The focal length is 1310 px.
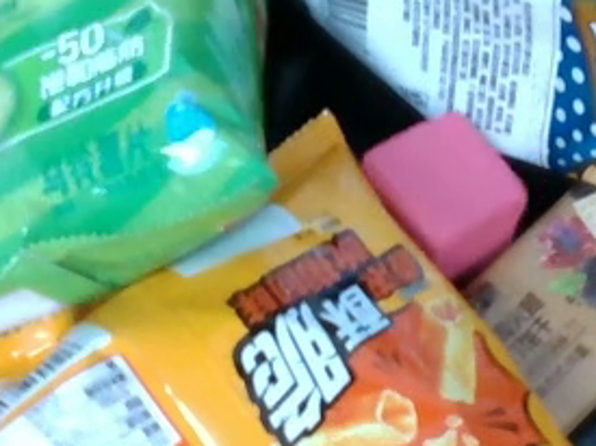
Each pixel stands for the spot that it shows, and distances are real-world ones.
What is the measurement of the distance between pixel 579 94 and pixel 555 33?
20 millimetres

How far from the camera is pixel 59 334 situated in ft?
1.112

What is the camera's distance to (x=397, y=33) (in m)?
0.405

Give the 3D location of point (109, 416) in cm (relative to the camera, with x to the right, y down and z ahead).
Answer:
(-4.4, 4.5, 31.2)

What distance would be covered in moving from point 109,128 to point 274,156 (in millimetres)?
66

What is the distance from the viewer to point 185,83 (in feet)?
1.123

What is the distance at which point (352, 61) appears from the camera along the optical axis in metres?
0.453

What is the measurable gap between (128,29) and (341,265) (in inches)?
3.28

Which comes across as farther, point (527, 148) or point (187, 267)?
point (527, 148)

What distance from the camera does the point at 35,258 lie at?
13.36 inches

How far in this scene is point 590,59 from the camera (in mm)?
370

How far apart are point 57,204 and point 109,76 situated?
0.122 feet

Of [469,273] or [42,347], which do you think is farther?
[469,273]

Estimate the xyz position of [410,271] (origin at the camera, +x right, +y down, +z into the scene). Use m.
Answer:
(0.030, 0.013, 0.355)

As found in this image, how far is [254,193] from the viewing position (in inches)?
13.05

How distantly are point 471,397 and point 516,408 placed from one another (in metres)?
0.012

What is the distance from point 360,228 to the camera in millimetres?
366

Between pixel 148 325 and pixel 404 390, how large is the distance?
65 mm

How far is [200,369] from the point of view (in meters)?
0.322

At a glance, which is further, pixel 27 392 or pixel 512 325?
pixel 512 325

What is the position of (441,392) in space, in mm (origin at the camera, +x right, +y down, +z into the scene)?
(35, 42, 322)
